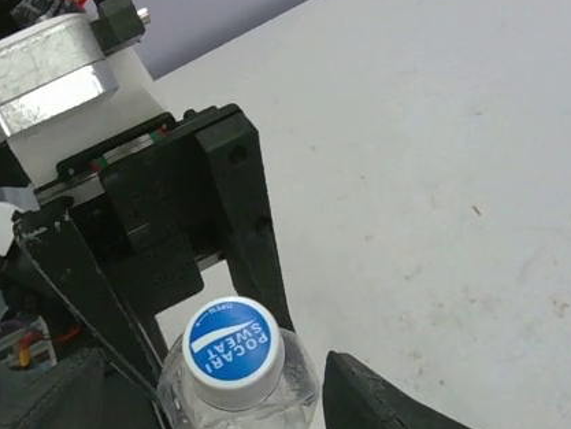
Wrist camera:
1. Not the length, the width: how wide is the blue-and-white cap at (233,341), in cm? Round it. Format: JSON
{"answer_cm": 3}
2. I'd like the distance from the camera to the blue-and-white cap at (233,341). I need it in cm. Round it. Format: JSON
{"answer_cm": 17}
